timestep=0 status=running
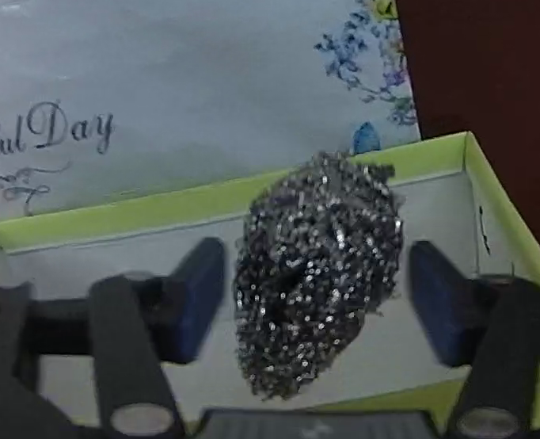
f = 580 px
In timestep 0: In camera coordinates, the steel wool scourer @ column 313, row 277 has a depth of 12.7 cm.
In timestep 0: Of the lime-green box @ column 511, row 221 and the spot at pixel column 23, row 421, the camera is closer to the spot at pixel column 23, row 421.
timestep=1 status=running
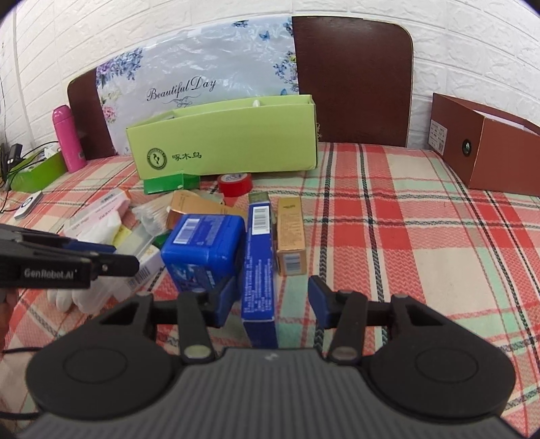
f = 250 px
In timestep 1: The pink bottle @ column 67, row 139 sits 49.8 cm from the camera.
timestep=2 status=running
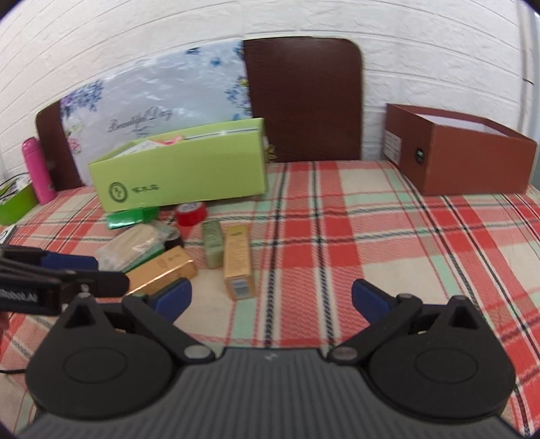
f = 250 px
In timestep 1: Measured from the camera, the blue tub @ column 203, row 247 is 17.6 cm away.
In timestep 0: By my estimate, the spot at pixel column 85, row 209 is 31.7 cm from the camera.
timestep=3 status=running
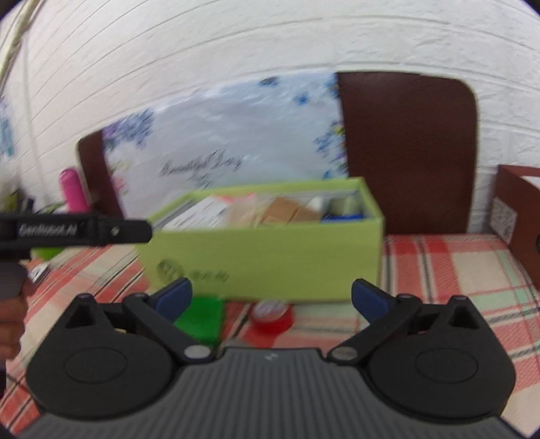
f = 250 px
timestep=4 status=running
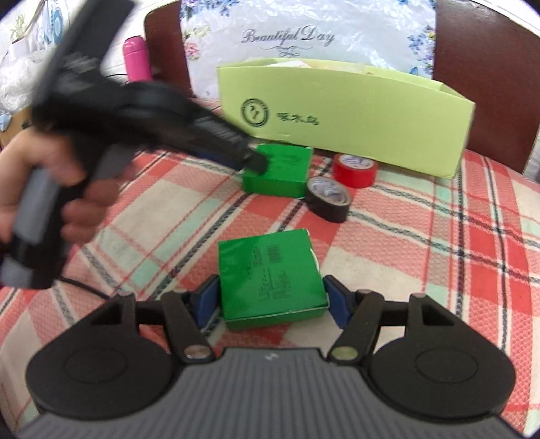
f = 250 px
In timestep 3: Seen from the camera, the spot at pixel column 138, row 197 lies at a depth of 48.2 cm.
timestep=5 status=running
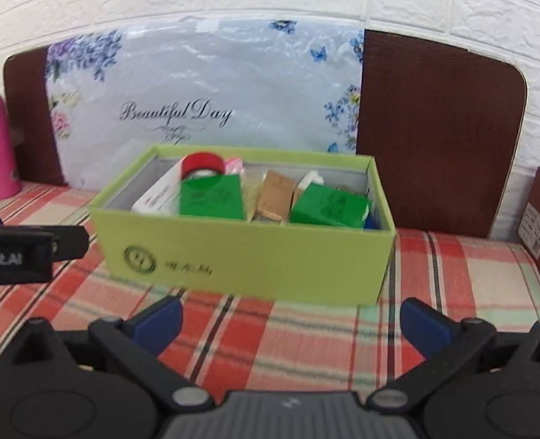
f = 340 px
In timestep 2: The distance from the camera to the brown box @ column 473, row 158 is 27.8 cm.
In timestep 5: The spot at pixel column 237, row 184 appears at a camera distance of 32.3 cm.
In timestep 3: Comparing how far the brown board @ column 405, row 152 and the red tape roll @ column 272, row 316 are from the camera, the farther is the brown board.
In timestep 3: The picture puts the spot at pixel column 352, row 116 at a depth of 30.9 cm.
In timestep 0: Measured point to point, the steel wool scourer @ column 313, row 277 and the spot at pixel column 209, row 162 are 19.6 cm apart.
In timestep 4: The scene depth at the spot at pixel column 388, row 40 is 26.8 cm.
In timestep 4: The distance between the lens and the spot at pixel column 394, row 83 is 18.3 cm.
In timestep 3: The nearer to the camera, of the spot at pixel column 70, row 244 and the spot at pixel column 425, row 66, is the spot at pixel column 70, row 244.
